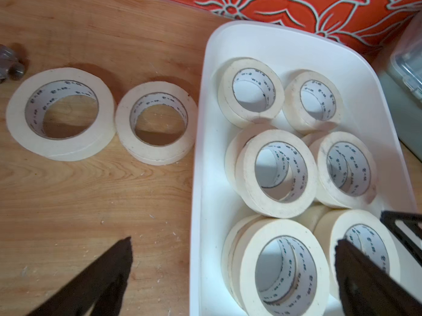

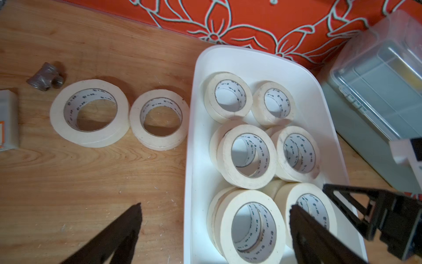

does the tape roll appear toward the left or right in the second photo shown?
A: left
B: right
A
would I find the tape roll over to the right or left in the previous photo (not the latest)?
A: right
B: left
B
